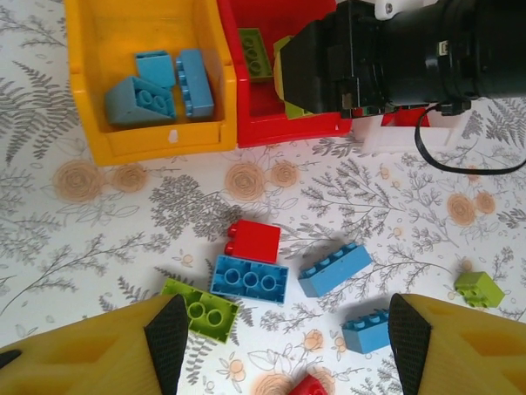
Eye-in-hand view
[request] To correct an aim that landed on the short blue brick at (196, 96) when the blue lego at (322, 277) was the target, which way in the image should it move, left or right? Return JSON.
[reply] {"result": "right"}
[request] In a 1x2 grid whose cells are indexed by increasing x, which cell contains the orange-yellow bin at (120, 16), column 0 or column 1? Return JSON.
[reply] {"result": "column 0"}
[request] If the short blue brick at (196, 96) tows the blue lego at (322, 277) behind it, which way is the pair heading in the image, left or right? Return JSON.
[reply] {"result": "left"}
